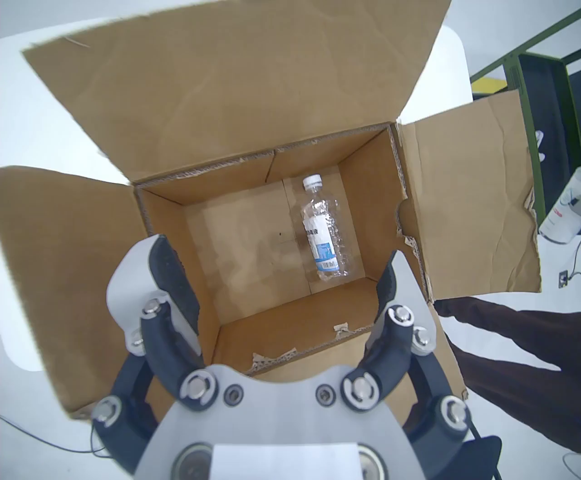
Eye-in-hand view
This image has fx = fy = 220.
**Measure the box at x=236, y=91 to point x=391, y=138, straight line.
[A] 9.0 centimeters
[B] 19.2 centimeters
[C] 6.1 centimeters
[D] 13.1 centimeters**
B

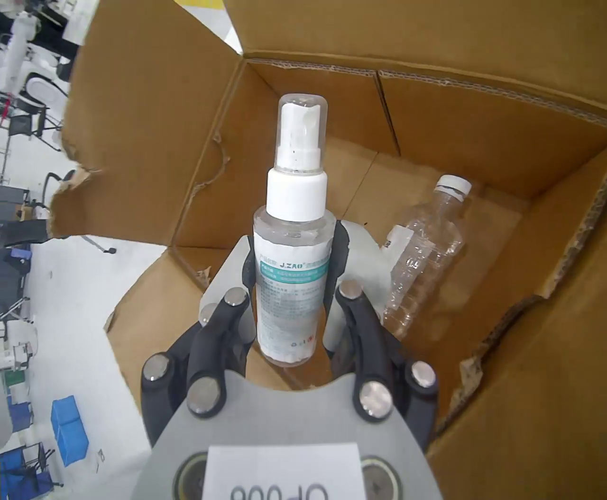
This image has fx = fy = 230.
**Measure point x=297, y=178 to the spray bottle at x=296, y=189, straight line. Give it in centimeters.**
0.4 centimeters

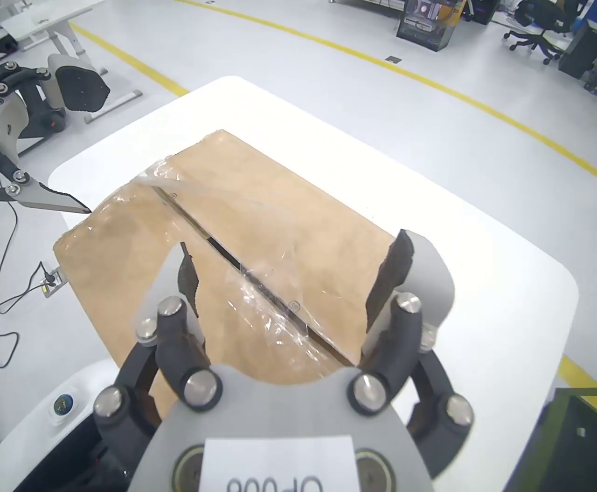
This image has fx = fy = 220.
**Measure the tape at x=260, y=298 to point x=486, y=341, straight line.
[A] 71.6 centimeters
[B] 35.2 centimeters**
B

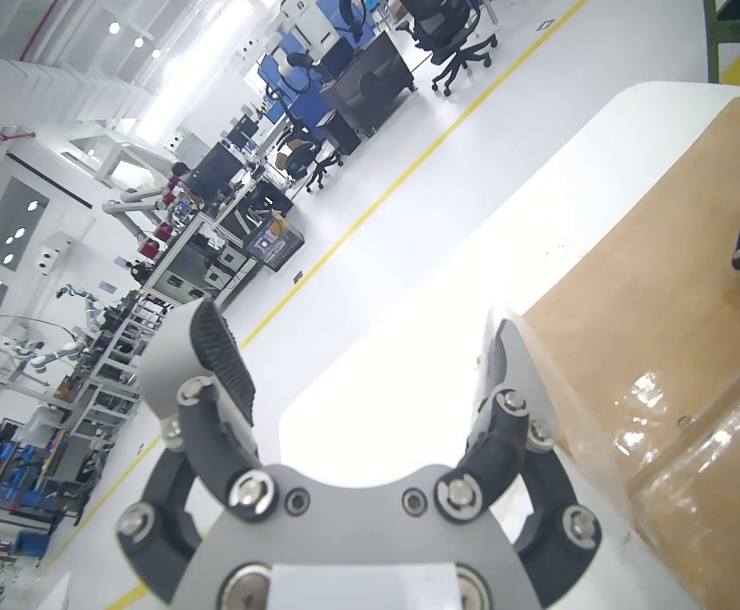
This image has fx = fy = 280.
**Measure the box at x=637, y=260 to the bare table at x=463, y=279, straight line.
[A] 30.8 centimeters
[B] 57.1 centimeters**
A

